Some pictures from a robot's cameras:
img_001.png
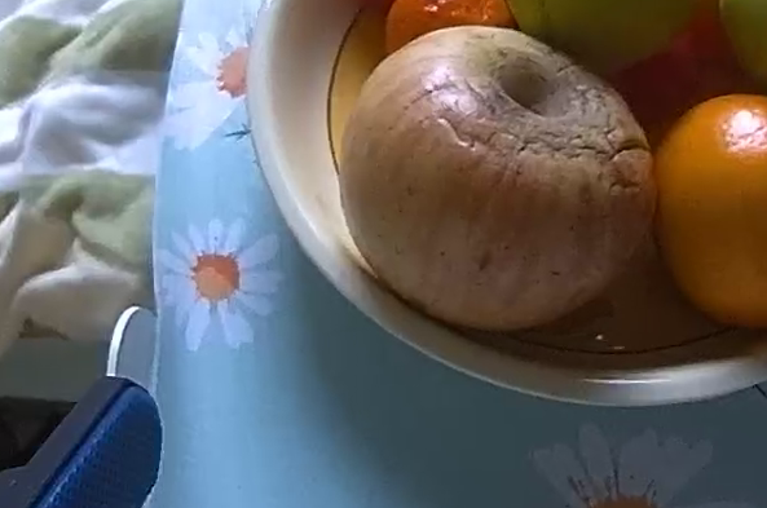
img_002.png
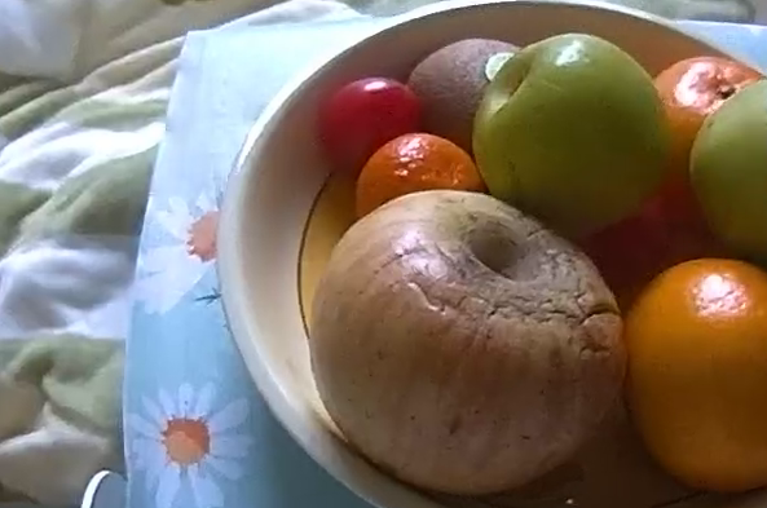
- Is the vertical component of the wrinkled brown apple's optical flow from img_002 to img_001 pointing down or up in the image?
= up
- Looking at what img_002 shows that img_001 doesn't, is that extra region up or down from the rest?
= up
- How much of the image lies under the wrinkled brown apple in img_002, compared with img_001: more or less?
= less
